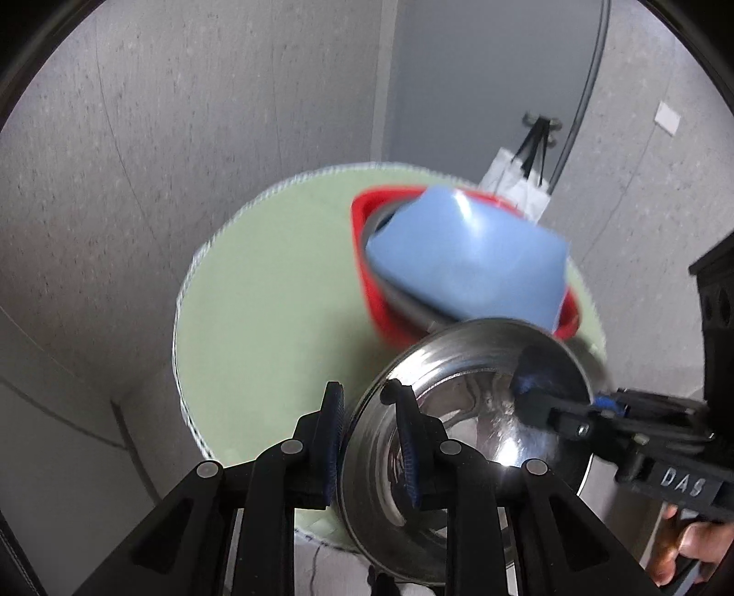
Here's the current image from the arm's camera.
quick check: the surface at (215, 177) or the surface at (553, 212) closer to cam? Reply in plain English.
Of the surface at (553, 212) and the surface at (215, 177), the one nearer the lens is the surface at (215, 177).

quick check: the surface at (298, 554) or the surface at (588, 155) closer to cam? Reply in plain English.
Of the surface at (588, 155) and the surface at (298, 554), the one nearer the lens is the surface at (588, 155).

Find the distance between the surface at (130, 400) and the camera. (in centimeters) Reply in plain English.
The scene depth at the surface at (130, 400) is 85.1 cm.

distance camera the surface at (301, 120)
(in centimeters) Reply in plain English.
The range from the camera to the surface at (301, 120) is 75.1 cm.

